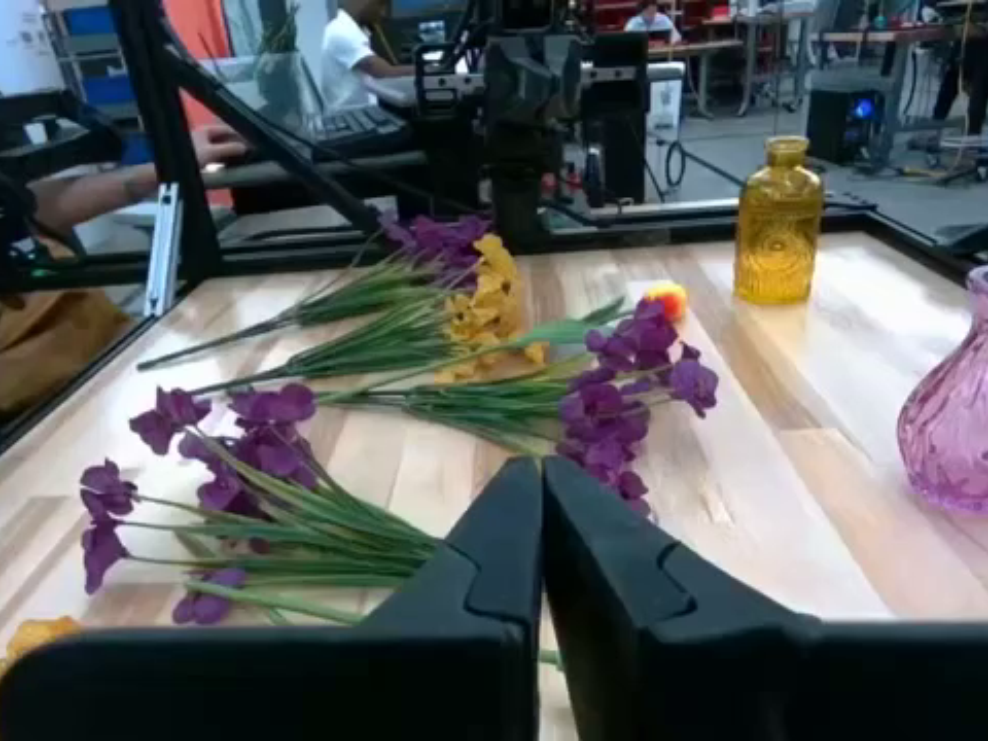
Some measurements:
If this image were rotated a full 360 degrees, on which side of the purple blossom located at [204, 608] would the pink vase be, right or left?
right
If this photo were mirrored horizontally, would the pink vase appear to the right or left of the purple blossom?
left
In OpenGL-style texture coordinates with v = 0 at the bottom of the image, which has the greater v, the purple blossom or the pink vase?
the pink vase
